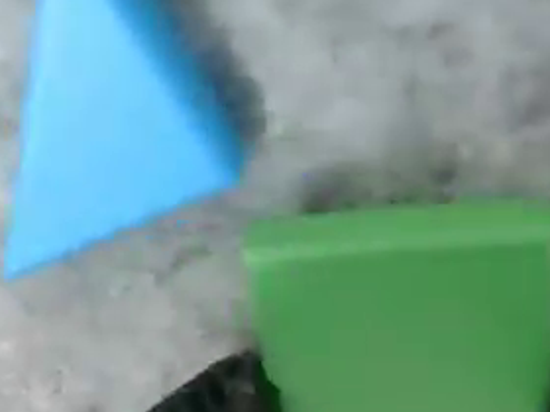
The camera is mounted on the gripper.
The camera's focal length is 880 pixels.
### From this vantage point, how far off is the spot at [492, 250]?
approximately 96 mm

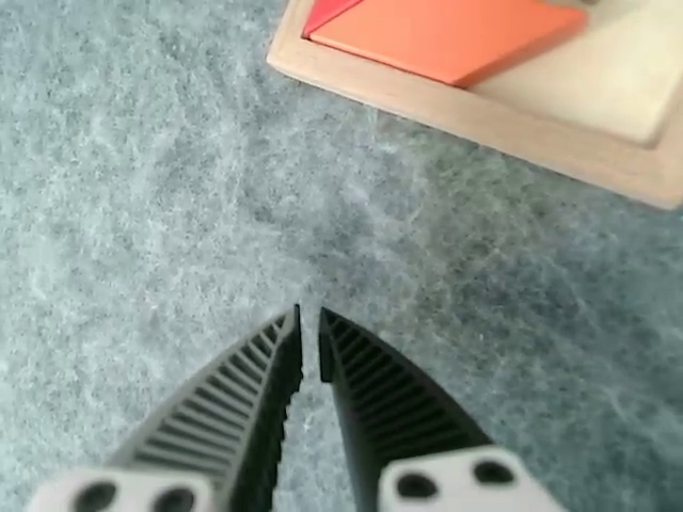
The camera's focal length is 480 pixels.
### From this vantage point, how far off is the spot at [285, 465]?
approximately 150 mm

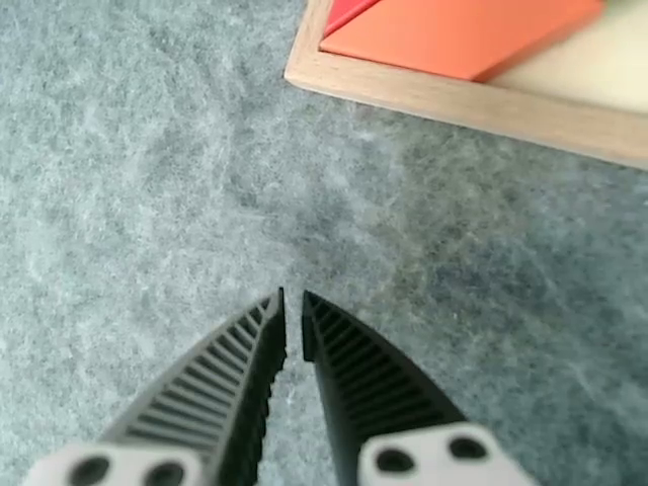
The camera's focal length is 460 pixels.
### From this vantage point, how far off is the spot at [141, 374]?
approximately 176 mm

